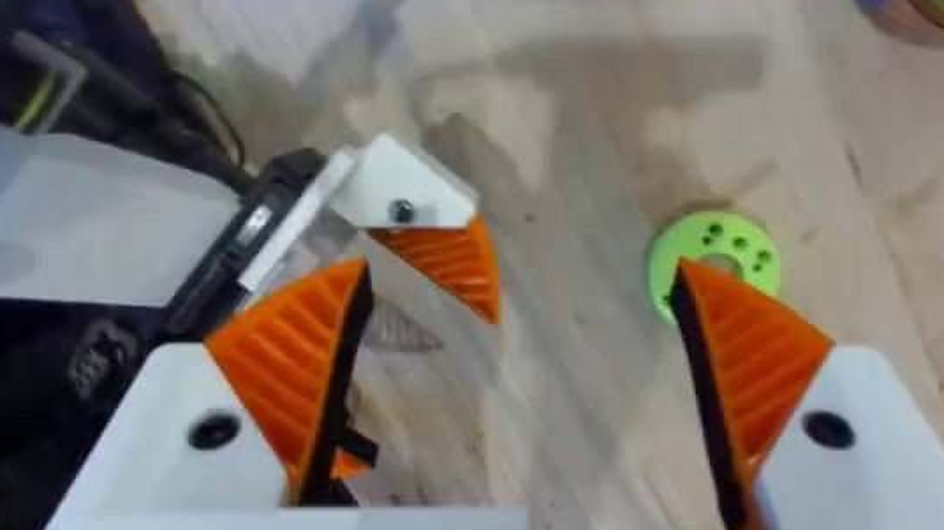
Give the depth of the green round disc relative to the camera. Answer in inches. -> Approx. 16.9 in.
